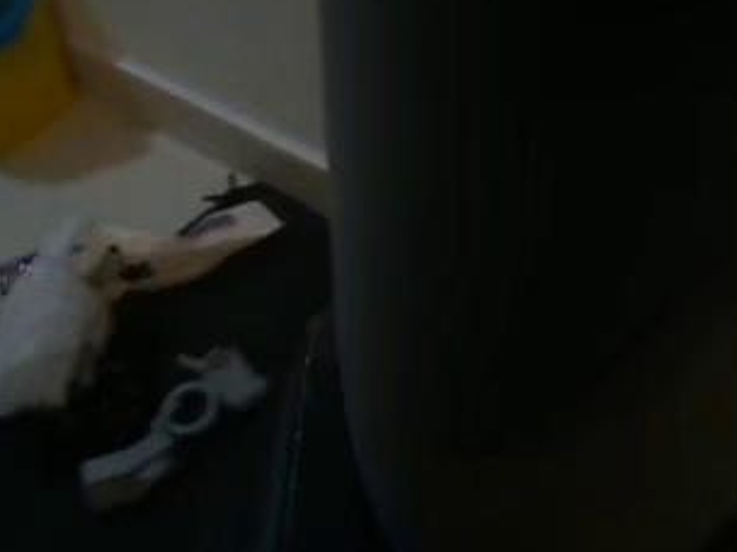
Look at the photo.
Depth-wise, the surface at (112,485) exceeds the dark handle at (665,124) by seventy-seven centimetres.
Of the surface at (13,318) and the surface at (643,231), nearest the camera position is the surface at (643,231).
The depth of the surface at (93,318) is ninety centimetres.
